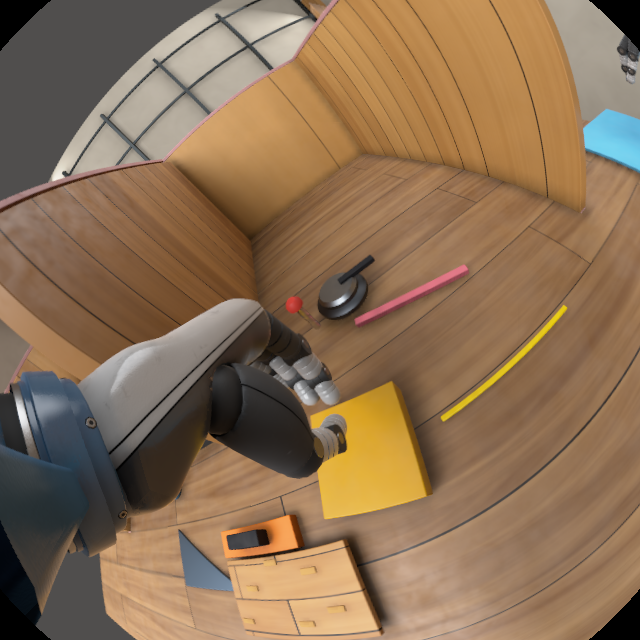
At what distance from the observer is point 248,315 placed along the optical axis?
14.3 cm

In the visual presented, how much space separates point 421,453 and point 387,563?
140mm

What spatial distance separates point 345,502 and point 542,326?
312mm

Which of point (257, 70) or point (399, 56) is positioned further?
point (257, 70)

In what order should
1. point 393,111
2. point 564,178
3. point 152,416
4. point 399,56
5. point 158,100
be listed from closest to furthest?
point 152,416 → point 564,178 → point 399,56 → point 393,111 → point 158,100

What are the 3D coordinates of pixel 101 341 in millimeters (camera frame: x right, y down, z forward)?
(-218, 21, 185)

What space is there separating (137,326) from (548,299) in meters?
0.52

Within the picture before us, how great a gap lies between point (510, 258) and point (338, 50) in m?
0.71

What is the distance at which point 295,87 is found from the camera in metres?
0.68

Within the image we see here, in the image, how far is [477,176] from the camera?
1.435ft

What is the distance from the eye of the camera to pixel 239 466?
1.240ft

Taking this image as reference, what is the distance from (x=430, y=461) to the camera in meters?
0.23

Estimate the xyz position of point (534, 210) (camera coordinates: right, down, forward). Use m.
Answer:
(0.383, -0.196, 0.304)

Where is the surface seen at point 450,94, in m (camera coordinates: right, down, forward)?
(0.260, -0.450, 0.309)

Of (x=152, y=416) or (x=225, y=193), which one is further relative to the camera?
(x=225, y=193)

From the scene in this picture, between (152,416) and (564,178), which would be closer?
(152,416)

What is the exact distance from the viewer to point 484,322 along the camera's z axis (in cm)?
28.2

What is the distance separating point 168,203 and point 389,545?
783mm

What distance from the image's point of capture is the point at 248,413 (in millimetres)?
95

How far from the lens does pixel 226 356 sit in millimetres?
106

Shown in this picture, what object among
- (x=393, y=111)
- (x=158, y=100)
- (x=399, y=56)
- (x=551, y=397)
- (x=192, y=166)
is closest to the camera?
(x=551, y=397)

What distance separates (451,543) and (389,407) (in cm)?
17.7

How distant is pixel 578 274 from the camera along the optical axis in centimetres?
21.3
